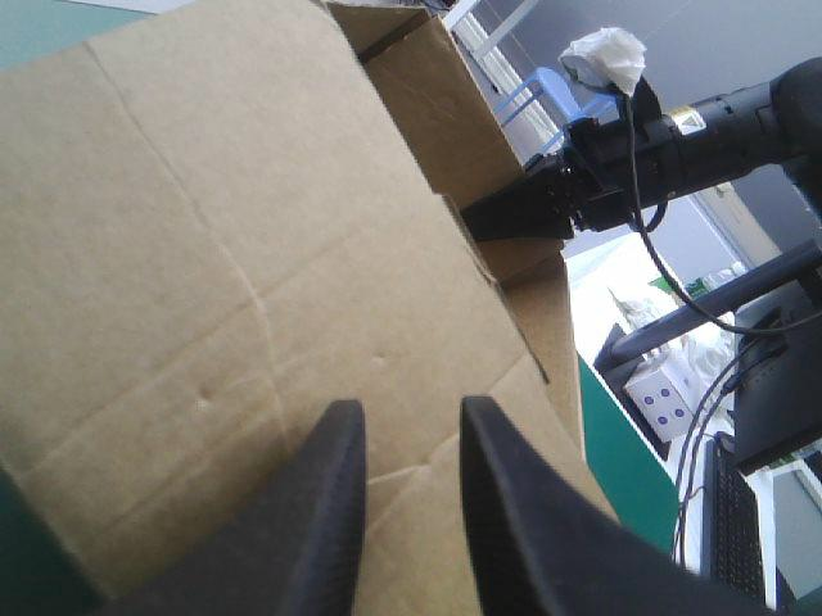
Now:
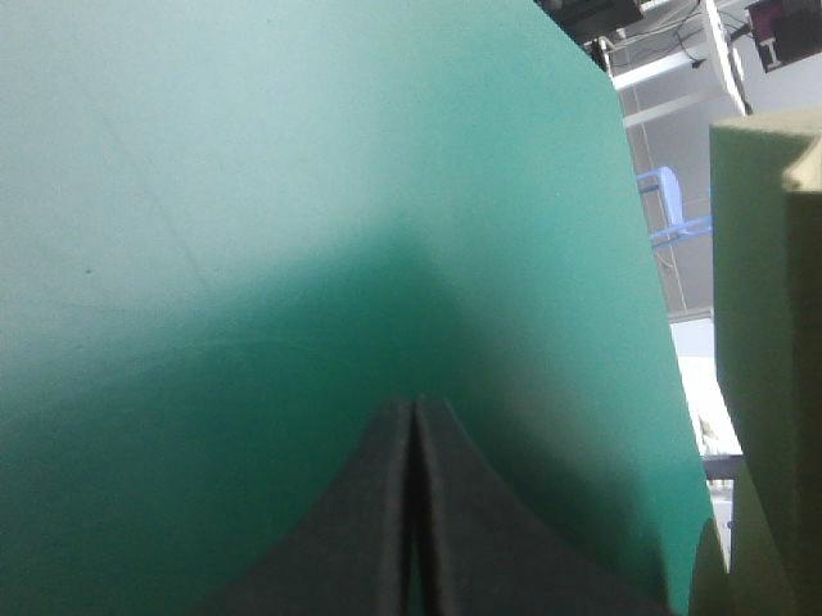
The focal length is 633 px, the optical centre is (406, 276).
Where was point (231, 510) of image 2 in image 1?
out of view
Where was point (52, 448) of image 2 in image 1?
out of view
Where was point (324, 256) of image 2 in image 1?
out of view
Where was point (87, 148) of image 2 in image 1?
out of view
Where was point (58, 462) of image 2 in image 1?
out of view
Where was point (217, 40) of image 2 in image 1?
out of view
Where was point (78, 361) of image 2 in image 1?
out of view
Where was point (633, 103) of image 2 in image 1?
[495, 18]
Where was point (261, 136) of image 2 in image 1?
out of view
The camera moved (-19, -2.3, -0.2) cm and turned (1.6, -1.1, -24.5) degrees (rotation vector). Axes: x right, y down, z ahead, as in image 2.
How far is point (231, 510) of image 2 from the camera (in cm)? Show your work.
Match in image 1: out of view, so can't triangulate
Depth by eye: about 19.5 cm
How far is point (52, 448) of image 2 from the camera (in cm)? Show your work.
Match in image 1: out of view, so can't triangulate
Depth by eye: about 15.7 cm
